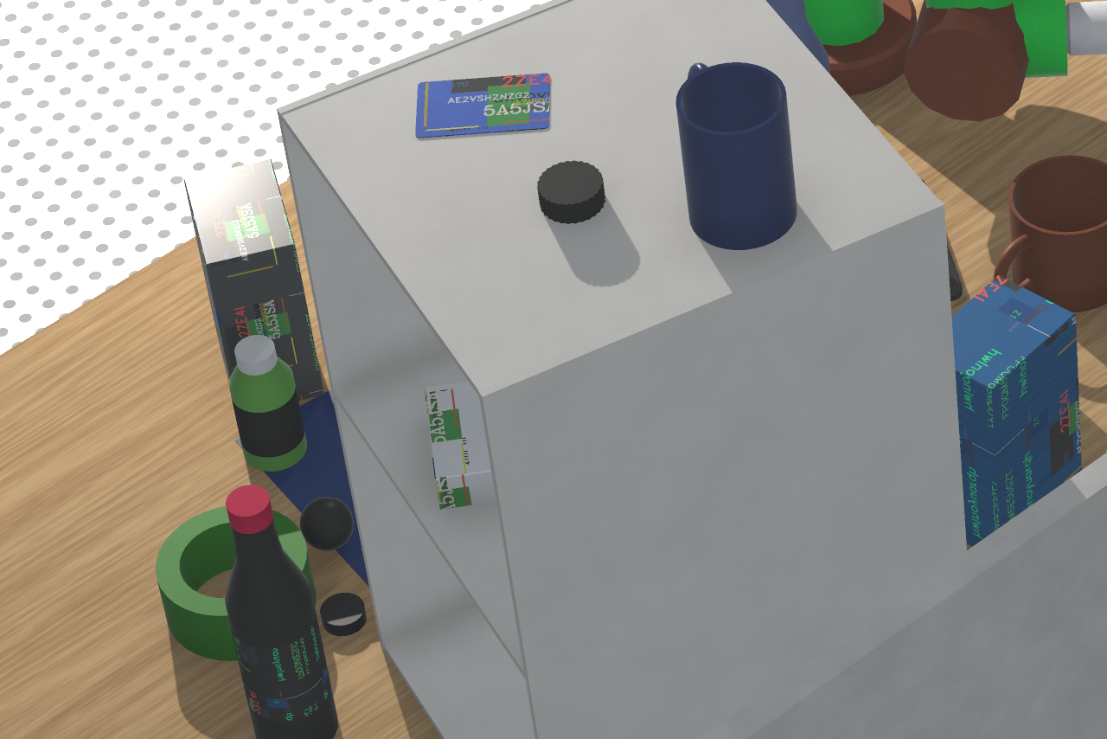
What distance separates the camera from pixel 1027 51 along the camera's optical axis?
3636 millimetres

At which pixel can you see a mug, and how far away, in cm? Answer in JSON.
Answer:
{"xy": [736, 155], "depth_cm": 283.2}

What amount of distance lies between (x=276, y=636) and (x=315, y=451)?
1.086 ft

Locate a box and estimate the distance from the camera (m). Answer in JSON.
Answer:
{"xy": [1014, 402], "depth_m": 3.289}

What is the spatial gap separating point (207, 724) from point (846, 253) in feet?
2.324

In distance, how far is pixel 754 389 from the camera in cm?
292.1

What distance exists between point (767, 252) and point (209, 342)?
0.852 metres

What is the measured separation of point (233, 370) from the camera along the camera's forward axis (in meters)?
3.539

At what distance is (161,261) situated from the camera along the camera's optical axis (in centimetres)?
370.7

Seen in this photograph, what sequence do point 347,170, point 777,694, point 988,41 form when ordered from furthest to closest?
point 988,41 > point 347,170 > point 777,694

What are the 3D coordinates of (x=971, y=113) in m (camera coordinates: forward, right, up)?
(3.661, 0.327, 0.200)

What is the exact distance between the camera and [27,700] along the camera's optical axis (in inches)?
133.14

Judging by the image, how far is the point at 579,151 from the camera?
2.968 m

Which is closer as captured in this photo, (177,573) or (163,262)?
(177,573)

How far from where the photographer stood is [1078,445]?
339.0 centimetres

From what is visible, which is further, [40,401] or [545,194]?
[40,401]

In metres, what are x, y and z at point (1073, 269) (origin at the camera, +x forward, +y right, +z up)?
(3.525, 0.391, 0.075)

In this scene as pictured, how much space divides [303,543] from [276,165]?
1370 millimetres

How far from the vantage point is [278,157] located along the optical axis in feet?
15.527
